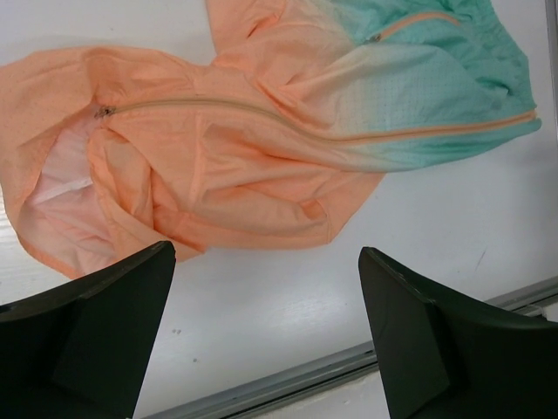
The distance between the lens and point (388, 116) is 17.4 in.
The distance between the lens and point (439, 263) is 20.5 in.
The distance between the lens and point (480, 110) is 19.2 in.
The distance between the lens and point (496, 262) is 22.4 in.
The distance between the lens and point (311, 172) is 15.9 in.
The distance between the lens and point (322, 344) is 17.5 in.
